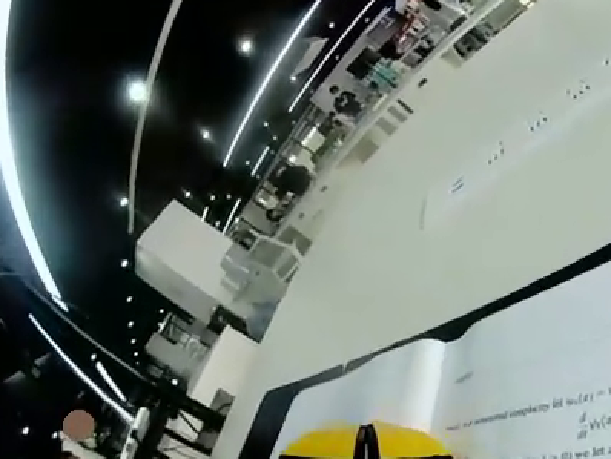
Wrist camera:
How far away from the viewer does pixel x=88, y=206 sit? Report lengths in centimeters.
323.4 centimeters
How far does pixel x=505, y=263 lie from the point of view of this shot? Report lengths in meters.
0.134 meters
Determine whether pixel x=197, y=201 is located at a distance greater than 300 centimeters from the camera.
yes
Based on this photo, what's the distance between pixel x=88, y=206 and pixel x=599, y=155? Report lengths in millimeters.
4168 millimeters
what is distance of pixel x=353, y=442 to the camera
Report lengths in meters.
0.084 meters
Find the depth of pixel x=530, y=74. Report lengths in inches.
10.0 inches
